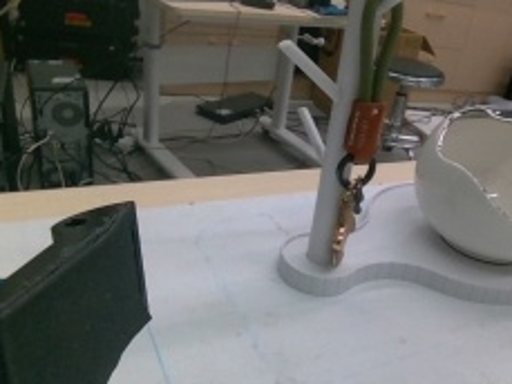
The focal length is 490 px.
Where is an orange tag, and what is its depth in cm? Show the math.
Pixel: (367, 119)
Edges: (358, 164), (369, 102)
Apparent size = sqrt((369 - 358)**2 + (164 - 102)**2) = 63 px
Real size ~ 3.8 cm
Distance from the camera = focal length * real size / apparent size = 490 * 3.8 / 63 = 29.6 cm
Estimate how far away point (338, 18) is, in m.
1.577
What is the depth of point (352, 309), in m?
0.329
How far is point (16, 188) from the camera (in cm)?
140.5
